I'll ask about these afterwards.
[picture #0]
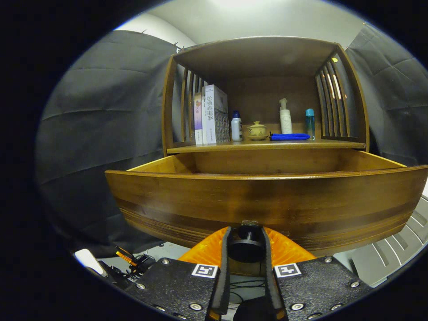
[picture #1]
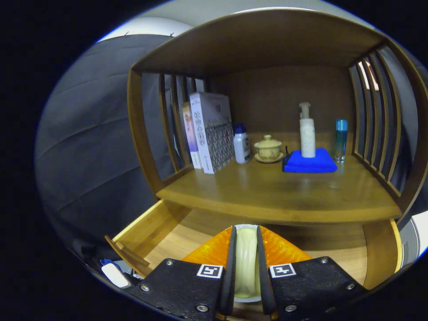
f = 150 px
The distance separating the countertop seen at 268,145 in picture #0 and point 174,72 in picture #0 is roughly 41 cm.
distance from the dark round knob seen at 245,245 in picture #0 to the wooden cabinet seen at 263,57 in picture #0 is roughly 62 cm
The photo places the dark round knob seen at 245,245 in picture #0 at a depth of 10 cm.
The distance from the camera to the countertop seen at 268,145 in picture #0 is 31 cm.
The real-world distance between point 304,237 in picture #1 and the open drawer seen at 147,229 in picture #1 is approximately 36 cm.
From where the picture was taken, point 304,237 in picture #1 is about 22 cm away.
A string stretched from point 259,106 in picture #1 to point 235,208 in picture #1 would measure 41 cm.
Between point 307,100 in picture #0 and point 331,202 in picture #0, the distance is 63 cm.
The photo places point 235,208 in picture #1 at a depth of 24 cm.
